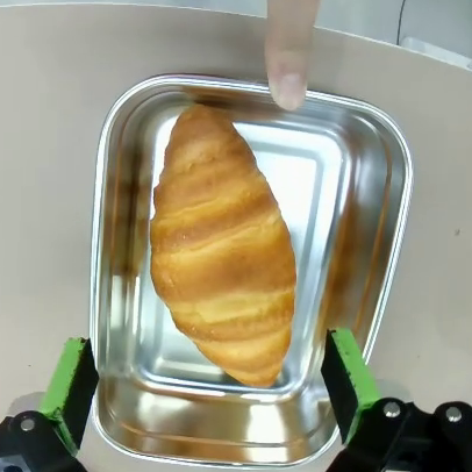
- the container located at (x=333, y=157) or the bread farther away: The container
- length estimate for the bread: 115mm
- the bread aperture needed: 59mm
